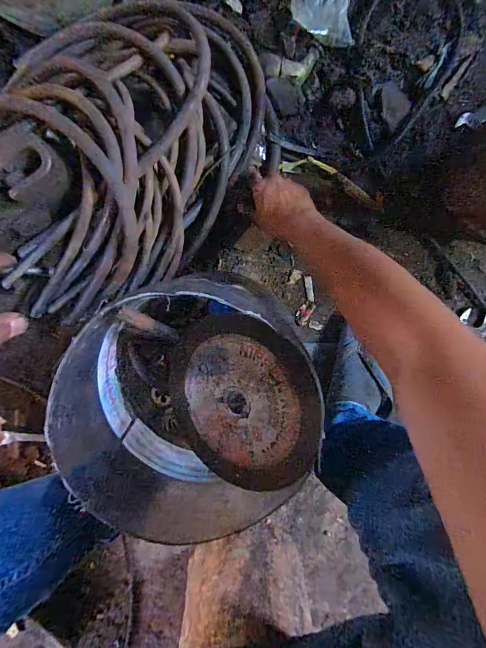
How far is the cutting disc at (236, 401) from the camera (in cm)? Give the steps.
Opposite edges: (245, 315), (245, 489)
Real size ≈ 19.1 cm
Size in the image = 489 - 315 = 174 px
Focal length ≈ 350 px
Depth = focal length * real size / size in the image = 350 * 19.1 / 174 = 38.4 cm
